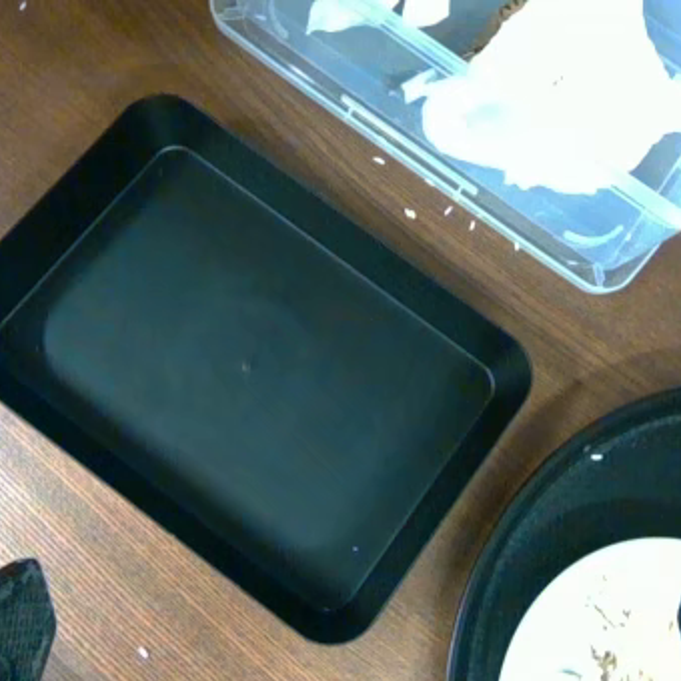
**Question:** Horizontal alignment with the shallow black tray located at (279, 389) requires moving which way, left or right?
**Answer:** left

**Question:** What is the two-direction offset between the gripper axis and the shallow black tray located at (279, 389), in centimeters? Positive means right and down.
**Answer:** -5.3, 10.7

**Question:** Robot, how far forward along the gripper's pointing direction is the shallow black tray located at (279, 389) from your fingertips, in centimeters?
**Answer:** 25.8

